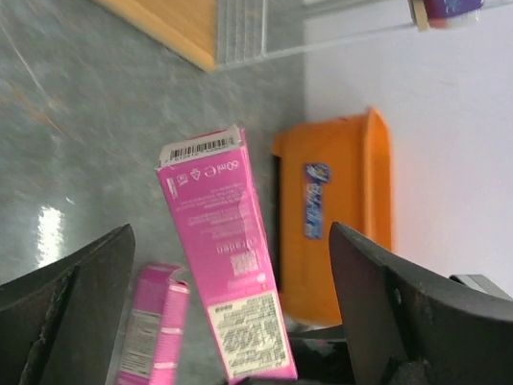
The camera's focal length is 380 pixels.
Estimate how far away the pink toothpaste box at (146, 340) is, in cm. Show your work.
Actual span ≈ 5.1 cm
Endpoints: (126, 337), (180, 347)
Apparent span = √((180 − 126)² + (347 − 337)²) = 55 px
Depth = focal length × actual span ÷ apparent span = 380 × 5.1 ÷ 55 = 35.2 cm
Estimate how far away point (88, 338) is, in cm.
10.4
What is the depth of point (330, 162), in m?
0.59
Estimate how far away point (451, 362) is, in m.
0.07
